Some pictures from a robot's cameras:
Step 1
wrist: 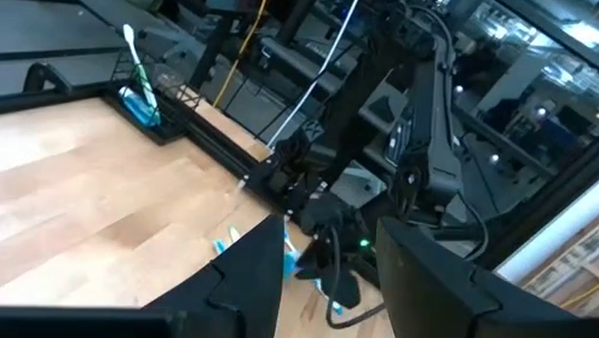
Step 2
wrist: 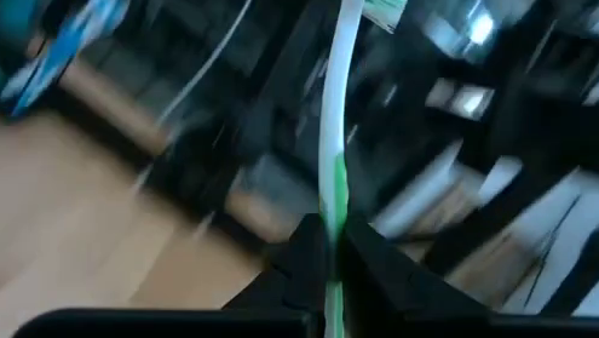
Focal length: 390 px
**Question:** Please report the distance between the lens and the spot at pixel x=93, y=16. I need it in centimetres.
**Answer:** 46.6 cm

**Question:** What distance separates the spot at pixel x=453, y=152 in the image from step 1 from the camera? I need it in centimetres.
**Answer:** 51.1 cm

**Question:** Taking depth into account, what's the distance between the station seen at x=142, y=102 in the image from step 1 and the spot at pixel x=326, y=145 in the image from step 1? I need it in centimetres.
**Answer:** 35.4 cm

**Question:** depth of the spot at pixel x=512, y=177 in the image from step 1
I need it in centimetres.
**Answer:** 338.9 cm

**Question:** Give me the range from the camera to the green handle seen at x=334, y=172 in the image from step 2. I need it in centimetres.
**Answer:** 9.8 cm

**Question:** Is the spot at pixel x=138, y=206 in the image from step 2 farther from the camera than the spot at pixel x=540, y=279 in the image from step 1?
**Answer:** no

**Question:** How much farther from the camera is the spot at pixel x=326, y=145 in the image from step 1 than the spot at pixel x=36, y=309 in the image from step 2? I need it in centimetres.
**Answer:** 38.6 cm

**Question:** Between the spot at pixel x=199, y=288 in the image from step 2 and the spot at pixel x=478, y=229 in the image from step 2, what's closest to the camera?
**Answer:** the spot at pixel x=199, y=288 in the image from step 2

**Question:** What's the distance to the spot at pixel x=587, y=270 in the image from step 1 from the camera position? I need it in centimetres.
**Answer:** 306.5 cm

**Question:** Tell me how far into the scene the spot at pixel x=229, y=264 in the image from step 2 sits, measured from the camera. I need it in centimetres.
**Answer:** 54.3 cm

